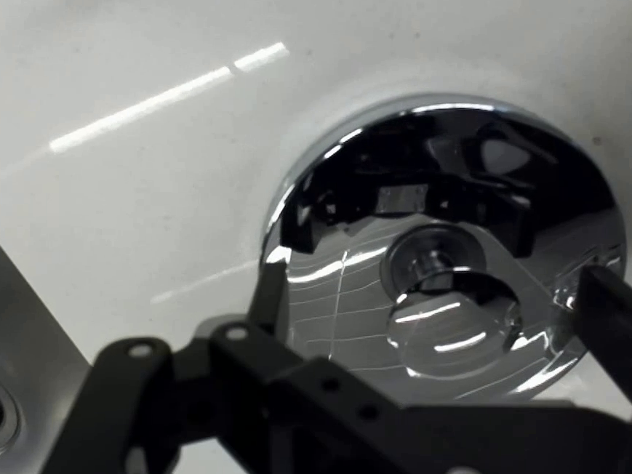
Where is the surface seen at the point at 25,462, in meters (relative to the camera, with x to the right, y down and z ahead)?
(-0.258, 0.200, 0.481)

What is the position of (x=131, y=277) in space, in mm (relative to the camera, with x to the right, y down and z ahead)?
(-70, 15, 204)

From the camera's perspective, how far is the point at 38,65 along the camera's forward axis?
0.17 metres

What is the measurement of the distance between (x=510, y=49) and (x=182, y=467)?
21.8 cm

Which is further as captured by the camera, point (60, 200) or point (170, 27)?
point (60, 200)

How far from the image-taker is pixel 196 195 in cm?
18.9

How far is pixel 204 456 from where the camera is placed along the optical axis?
241mm

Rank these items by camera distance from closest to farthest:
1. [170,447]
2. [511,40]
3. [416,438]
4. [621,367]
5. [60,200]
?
[416,438] < [170,447] < [621,367] < [511,40] < [60,200]

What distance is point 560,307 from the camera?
192 millimetres

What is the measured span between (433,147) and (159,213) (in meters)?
0.10

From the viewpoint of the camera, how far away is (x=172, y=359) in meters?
0.11

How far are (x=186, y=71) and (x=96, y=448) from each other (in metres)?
0.12

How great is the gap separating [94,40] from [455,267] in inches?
5.47

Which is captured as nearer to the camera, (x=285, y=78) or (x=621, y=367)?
(x=621, y=367)

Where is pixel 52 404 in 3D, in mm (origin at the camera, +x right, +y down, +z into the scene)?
(-221, 141, 454)

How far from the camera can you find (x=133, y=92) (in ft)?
0.57

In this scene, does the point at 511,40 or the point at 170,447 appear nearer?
the point at 170,447

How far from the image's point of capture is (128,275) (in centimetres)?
20.4

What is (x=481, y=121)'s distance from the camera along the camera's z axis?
0.17 metres

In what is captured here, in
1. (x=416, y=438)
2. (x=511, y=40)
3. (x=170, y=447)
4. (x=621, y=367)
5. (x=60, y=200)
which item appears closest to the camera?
(x=416, y=438)

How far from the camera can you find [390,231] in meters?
0.18

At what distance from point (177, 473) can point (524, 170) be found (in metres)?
0.20

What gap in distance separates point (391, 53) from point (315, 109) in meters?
0.03
